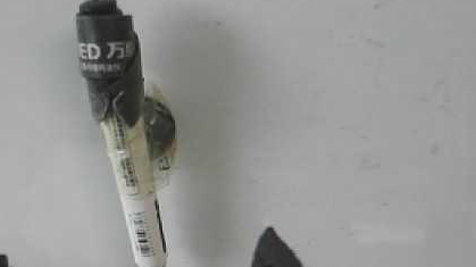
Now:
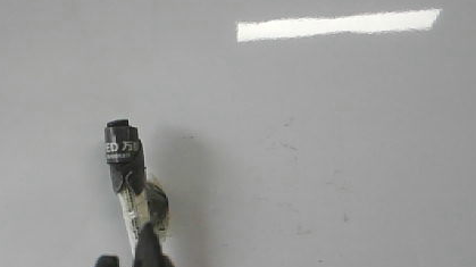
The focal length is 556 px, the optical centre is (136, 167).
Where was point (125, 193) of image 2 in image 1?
[112, 123]
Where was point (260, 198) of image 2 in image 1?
[315, 119]
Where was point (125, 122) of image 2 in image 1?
[111, 5]
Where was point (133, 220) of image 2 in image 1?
[124, 162]
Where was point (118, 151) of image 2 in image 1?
[100, 60]
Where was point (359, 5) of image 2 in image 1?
out of view
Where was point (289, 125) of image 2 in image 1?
[378, 9]
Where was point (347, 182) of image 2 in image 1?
[450, 99]
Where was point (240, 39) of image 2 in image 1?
out of view
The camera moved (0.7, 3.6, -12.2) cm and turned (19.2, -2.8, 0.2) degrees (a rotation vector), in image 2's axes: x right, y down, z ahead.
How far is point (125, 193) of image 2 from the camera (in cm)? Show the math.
Same point in image 1: (112, 123)
Lens distortion: small
Without the rotation = (112, 123) rotated by (-19.2, 2.8, -0.2) degrees = (139, 313)
Parallax in y = 313 - 193 = 120 px
Pixels from centre = 313 - 167 = 146 px
Depth = (focal length * move down - pixels from centre * move ahead) / parallax = (556 * 3.6 - 146 * (-12.2)) / 120 = (2001.6 - (-1781.2)) / 120 = 3782.8 / 120 = 31.5 cm
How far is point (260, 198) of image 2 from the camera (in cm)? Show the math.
Same point in image 1: (315, 119)
Lens distortion: small
Without the rotation = (315, 119) rotated by (-19.2, 2.8, -0.2) degrees = (351, 309)
Parallax in y = 309 - 198 = 111 px
Pixels from centre = 309 - 167 = 142 px
Depth = (focal length * move down - pixels from centre * move ahead) / parallax = (556 * 3.6 - 142 * (-12.2)) / 111 = (2001.6 - (-1732.4)) / 111 = 3734 / 111 = 33.6 cm
